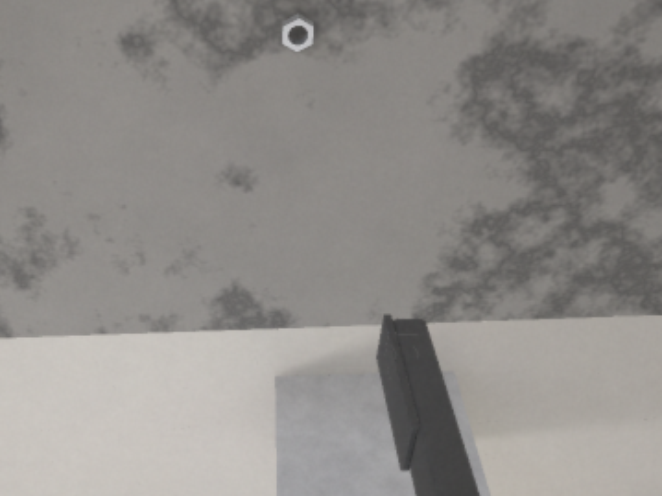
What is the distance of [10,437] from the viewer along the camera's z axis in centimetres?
186.6

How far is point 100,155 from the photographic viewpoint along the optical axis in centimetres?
33.7

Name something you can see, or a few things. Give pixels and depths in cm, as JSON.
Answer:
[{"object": "nut", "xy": [305, 39], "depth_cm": 30.8}]

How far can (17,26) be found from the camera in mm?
295

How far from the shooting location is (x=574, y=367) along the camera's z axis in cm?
182.4

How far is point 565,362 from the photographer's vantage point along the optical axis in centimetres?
181.1

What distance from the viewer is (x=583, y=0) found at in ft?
1.03
